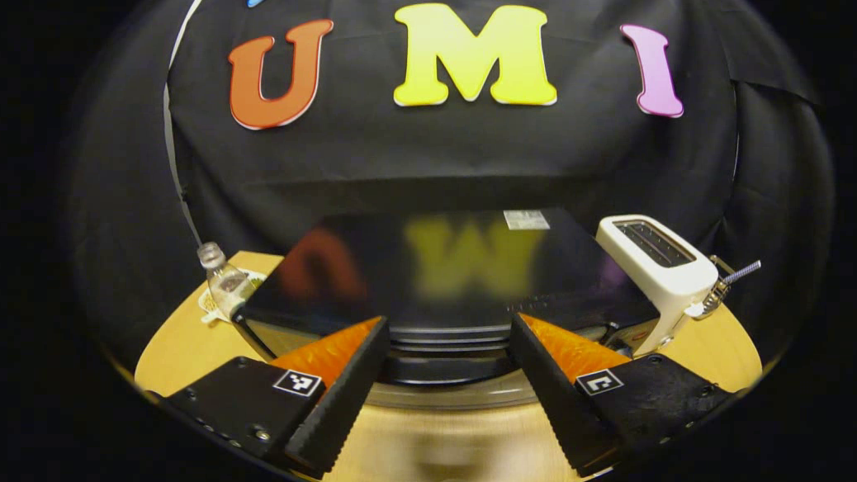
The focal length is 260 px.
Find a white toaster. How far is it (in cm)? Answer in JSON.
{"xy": [660, 268], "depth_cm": 21.2}
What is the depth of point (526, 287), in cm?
16.9
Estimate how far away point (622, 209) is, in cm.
55.2
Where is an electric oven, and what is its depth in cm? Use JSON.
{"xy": [440, 277], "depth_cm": 18.5}
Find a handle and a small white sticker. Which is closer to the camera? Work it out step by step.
Handle: pixel (444, 366), depth ≈ 13.1 cm
Small white sticker: pixel (526, 219), depth ≈ 26.8 cm
Comparison: 13.1 < 26.8
Closer to the camera: handle
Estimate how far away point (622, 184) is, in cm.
53.2
